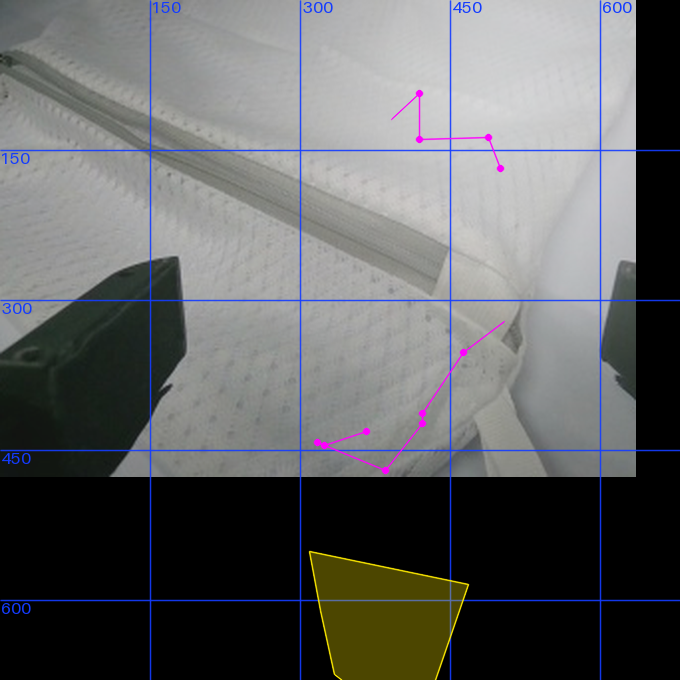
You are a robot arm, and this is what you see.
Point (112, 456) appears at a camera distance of 0.069 meters.
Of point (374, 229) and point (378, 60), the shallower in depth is point (374, 229).
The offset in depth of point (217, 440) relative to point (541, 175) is -0.040 meters.
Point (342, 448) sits 0.109 meters from the camera.
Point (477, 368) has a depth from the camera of 0.099 meters.
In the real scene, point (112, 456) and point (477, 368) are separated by 0.076 meters, point to point.
